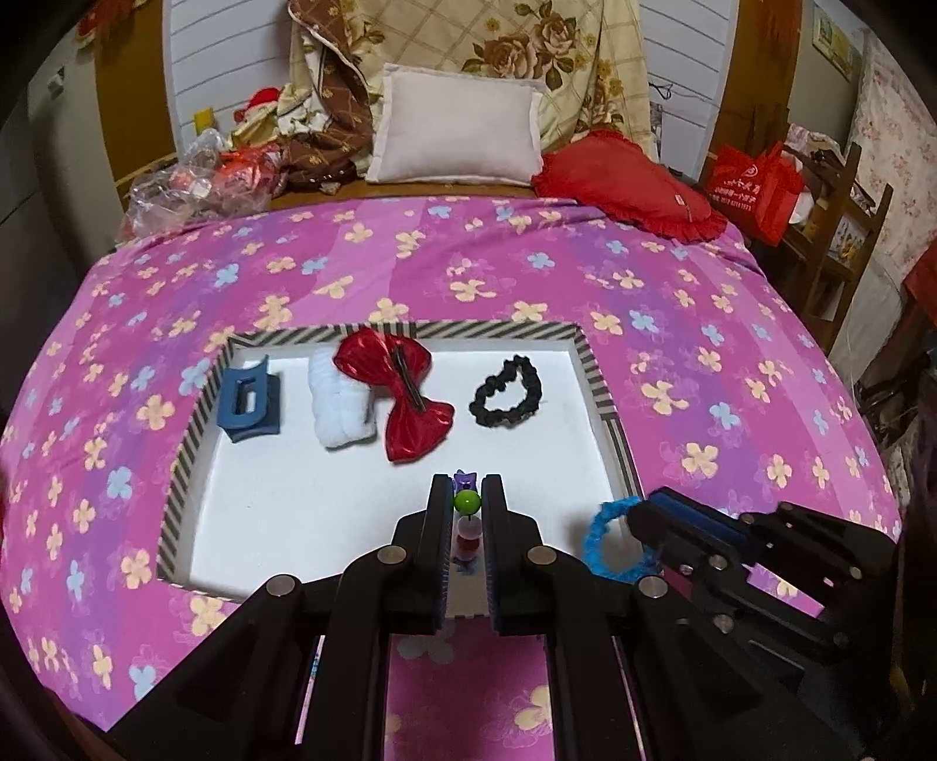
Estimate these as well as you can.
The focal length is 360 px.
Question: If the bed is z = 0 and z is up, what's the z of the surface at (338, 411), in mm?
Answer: 35mm

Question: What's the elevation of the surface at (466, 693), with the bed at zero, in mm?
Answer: 0mm

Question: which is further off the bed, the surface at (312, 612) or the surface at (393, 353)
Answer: The surface at (312, 612)

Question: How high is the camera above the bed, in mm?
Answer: 239mm

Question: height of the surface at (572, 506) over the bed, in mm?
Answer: 0mm

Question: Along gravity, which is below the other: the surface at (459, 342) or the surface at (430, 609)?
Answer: The surface at (459, 342)

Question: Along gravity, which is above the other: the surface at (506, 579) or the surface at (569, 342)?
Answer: The surface at (506, 579)

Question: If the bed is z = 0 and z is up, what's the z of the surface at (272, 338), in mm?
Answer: 30mm

